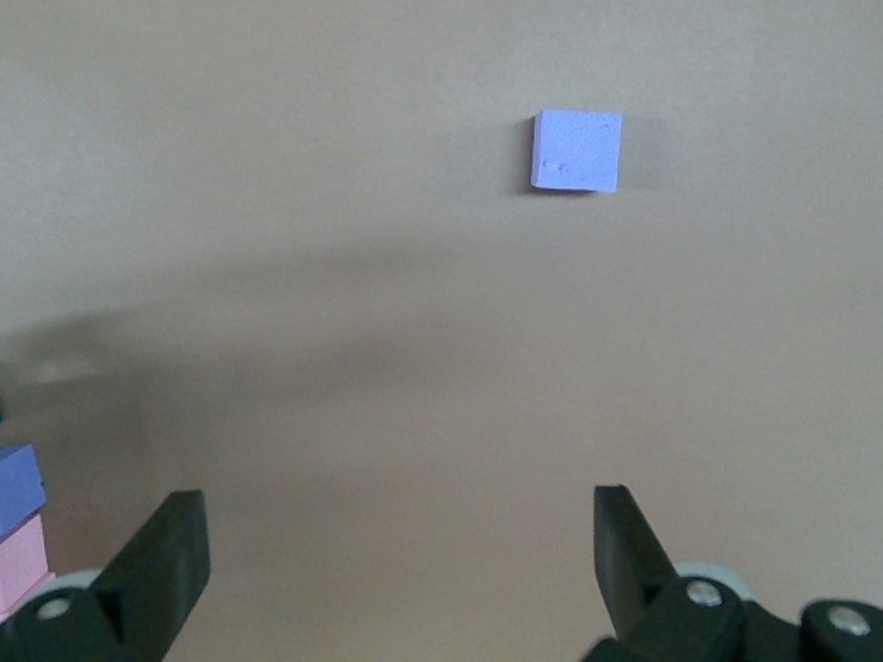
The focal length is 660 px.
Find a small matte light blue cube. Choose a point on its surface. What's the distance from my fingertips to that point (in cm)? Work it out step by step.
Where the fingertips would meet: at (403, 496), depth ≈ 16.4 cm
Small matte light blue cube: at (575, 143), depth ≈ 49.8 cm
Ahead = object depth − fingertip depth = 49.8 − 16.4 = 33.4 cm
Right of the fingertips ≈ 10.9 cm
Down from the fingertips ≈ -14.5 cm
Distance = √(ahead² + right² + down²) = √(33.4² + 10.9² + (-14.5)²) = 38.0 cm
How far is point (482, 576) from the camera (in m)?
0.609
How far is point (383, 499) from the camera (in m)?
0.603
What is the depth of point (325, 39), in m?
0.552
